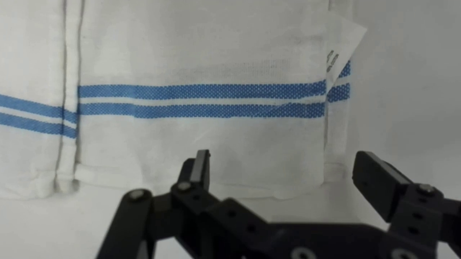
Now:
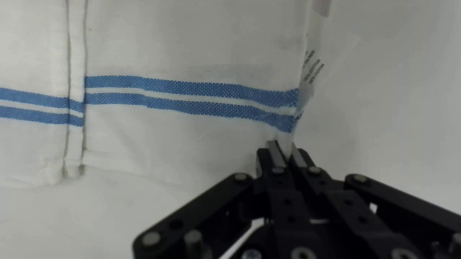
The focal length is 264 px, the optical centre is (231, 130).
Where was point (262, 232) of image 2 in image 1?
on the gripper
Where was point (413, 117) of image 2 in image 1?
out of view
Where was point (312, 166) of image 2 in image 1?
on the gripper
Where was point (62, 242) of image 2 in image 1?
out of view
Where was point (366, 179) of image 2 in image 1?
on the gripper
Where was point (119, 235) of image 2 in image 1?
out of view
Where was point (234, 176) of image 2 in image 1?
on the gripper
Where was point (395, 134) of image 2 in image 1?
out of view
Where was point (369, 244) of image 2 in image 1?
on the gripper
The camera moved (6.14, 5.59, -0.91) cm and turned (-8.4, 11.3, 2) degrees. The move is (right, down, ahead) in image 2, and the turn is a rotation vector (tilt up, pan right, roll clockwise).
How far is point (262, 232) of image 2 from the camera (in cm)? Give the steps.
Match in image 1: it moves with the camera, so can't triangulate
Estimated depth ≈ 9.4 cm
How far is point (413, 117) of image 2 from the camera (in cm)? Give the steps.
Match in image 1: out of view, so can't triangulate
Estimated depth ≈ 21.7 cm
